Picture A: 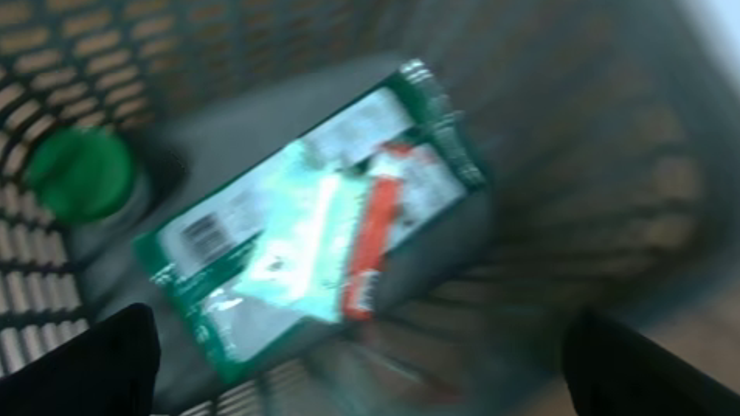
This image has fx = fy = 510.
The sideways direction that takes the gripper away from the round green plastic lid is right.
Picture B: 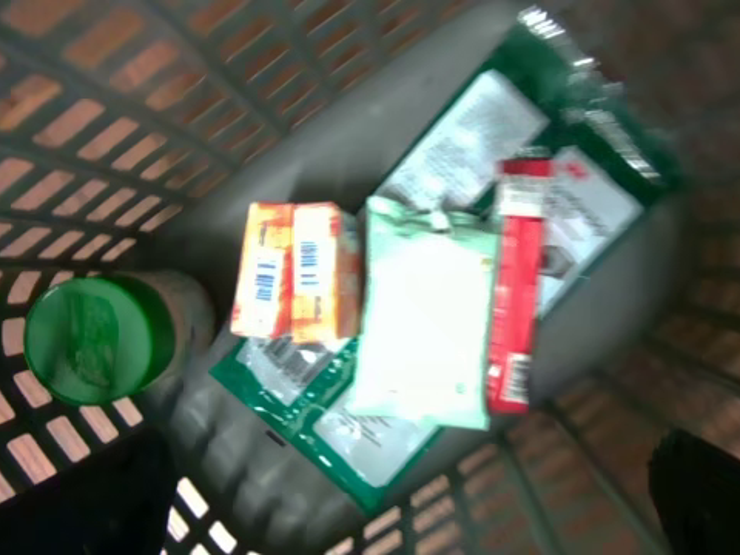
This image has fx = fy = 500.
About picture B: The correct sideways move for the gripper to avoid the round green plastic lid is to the right.
